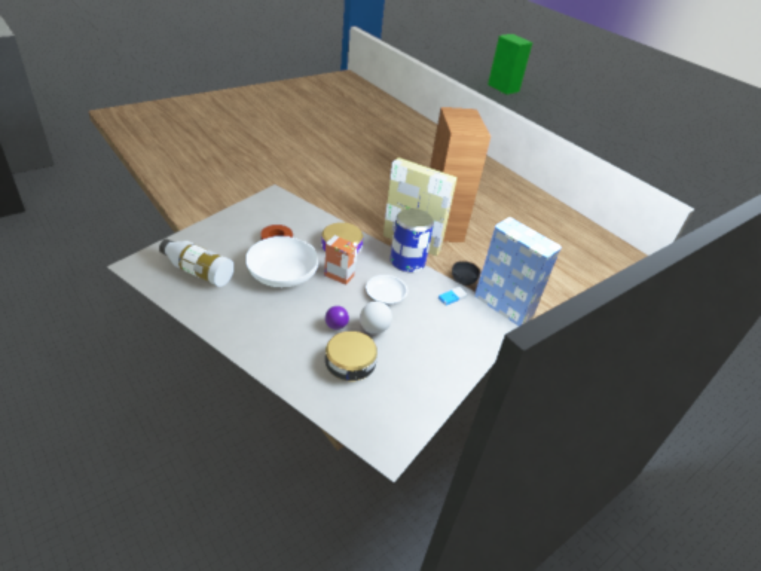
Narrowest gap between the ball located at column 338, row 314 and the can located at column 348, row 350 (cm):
2.3
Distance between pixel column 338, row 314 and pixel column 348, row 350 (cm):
7.9
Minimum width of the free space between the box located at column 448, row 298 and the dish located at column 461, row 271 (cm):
1.5
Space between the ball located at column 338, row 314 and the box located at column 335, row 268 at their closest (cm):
9.1
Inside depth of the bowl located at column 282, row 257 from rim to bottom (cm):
3.2
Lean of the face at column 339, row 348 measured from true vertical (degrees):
90
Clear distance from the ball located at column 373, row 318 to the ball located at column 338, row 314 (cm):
1.8
